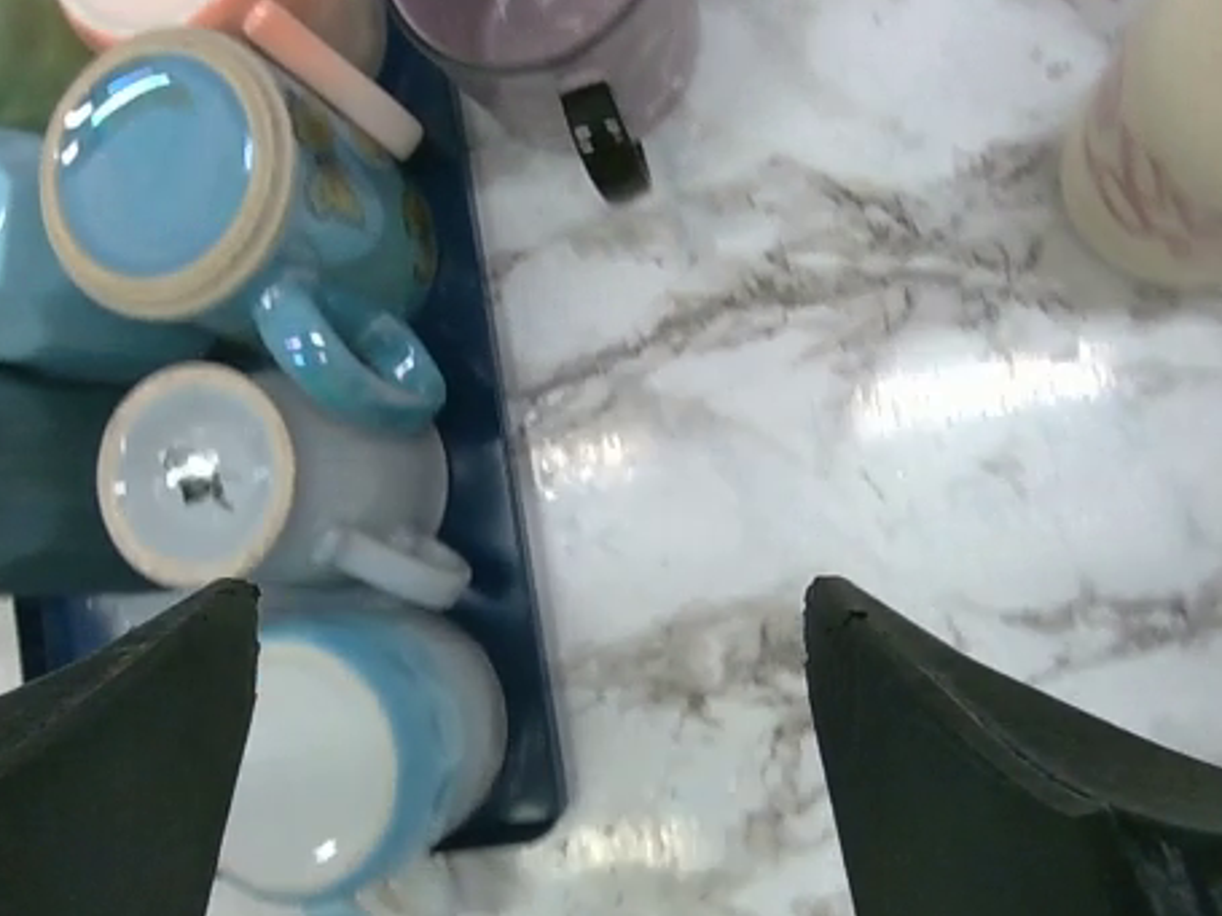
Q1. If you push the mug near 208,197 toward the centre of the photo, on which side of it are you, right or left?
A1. left

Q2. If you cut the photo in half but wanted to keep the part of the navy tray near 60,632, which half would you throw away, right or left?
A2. right

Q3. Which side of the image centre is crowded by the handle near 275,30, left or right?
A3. left

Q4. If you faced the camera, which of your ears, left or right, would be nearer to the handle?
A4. right

